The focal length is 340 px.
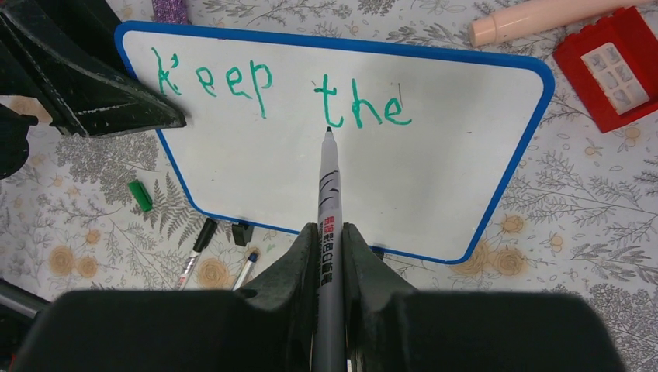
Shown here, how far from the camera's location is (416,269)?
0.36m

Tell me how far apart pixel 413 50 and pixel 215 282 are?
335mm

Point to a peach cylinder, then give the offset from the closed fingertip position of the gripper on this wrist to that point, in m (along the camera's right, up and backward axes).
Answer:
(535, 17), offset (0.201, 0.189, -0.179)

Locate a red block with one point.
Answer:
(613, 66)

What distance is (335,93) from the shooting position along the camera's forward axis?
23.0cm

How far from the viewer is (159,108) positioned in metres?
0.26

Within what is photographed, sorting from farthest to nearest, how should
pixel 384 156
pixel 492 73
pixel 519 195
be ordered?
pixel 519 195 > pixel 384 156 > pixel 492 73

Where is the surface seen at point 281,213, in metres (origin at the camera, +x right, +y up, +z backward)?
(-0.052, -0.024, -0.344)

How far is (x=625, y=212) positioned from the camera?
330mm

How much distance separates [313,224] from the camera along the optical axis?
0.455 ft

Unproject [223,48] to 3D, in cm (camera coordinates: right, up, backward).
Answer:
(-7.4, 9.6, -22.7)

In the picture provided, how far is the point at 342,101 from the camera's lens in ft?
0.76

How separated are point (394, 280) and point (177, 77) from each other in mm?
243

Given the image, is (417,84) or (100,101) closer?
(417,84)

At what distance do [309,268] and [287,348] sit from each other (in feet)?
0.14

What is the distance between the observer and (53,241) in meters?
0.44

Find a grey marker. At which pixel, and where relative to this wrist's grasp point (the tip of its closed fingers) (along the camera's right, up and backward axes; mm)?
[329, 186], offset (0, 20, 2)

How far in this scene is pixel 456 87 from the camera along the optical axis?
0.20 metres

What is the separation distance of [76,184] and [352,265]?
1.601 feet

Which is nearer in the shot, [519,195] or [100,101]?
[100,101]
